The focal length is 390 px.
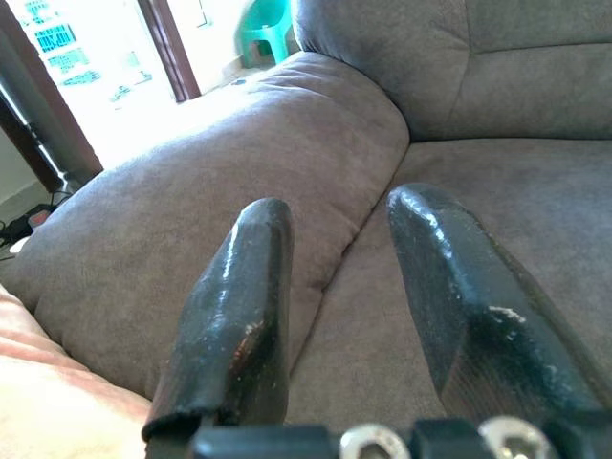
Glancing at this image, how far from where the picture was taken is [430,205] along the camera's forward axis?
0.261 feet

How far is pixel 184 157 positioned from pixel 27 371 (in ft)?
0.748

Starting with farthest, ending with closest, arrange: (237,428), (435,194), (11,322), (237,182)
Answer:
(237,182)
(11,322)
(435,194)
(237,428)

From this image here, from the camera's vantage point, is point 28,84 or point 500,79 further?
point 28,84

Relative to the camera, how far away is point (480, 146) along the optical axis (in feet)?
1.809

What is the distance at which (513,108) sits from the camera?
21.35 inches

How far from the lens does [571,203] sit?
39.6 cm

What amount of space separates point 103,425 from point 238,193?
209mm

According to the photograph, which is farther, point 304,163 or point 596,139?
point 596,139

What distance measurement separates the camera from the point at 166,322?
28.1 centimetres

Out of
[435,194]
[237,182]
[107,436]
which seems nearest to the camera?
[435,194]

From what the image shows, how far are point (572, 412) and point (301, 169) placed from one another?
1.216 ft

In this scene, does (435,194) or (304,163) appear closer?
(435,194)

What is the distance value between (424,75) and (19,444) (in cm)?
60.5

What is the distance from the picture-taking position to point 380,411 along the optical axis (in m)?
0.301

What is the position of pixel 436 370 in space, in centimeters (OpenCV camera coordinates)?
(2.7, 3.0, 7.7)

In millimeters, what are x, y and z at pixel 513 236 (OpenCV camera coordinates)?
(207, 16, 375)

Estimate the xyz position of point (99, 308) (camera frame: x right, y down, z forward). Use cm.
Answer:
(-15.3, 6.6, 28.4)

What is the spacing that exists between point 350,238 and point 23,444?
12.46 inches

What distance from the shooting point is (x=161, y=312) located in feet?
0.928

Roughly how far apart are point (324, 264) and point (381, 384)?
0.396 ft

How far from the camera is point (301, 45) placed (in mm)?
701

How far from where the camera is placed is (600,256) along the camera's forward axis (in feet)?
1.093
